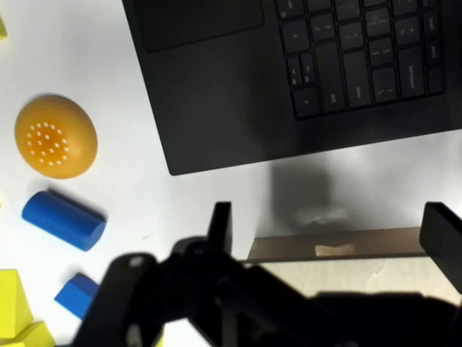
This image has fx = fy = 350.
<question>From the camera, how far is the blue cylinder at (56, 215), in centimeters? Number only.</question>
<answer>29.6</answer>
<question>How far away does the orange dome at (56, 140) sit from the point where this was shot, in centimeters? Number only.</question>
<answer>28.2</answer>
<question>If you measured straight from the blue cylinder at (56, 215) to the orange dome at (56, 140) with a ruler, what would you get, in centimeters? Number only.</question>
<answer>6.3</answer>
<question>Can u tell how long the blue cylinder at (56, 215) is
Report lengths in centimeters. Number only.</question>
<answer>6.4</answer>
